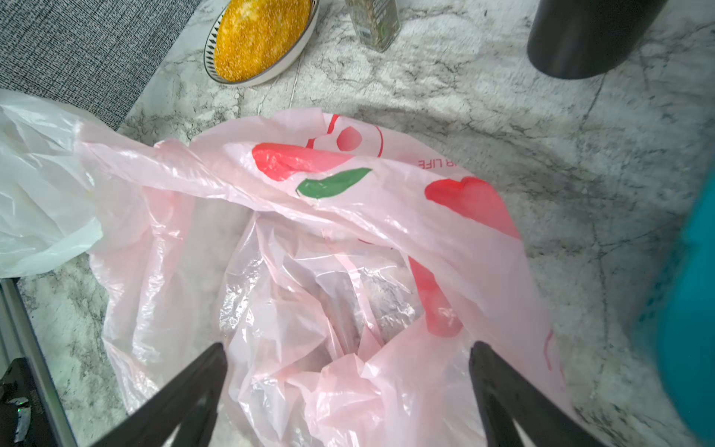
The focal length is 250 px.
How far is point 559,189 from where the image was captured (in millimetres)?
209

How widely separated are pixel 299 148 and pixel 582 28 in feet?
0.763

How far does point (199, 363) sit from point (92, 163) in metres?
0.171

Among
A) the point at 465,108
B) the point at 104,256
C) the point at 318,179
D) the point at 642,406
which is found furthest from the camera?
the point at 465,108

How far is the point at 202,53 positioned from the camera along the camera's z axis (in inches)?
19.77

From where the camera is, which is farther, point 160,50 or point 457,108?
point 160,50

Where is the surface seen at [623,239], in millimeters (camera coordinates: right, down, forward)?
(203, 16, 184)

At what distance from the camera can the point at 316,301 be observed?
232mm

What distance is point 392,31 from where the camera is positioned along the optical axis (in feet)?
1.030

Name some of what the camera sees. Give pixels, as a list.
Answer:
- pink bag (309, 240)

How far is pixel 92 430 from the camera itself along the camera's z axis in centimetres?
30.3

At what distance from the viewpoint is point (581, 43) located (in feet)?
0.651

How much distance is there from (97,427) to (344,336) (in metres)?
0.339

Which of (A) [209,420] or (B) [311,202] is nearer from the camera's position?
(A) [209,420]

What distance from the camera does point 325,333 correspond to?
223mm

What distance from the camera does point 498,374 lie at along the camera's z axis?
3.09 inches

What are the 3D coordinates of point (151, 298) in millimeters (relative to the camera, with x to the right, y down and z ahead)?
(-162, 63, 206)

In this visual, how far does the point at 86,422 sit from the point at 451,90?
57.3 cm
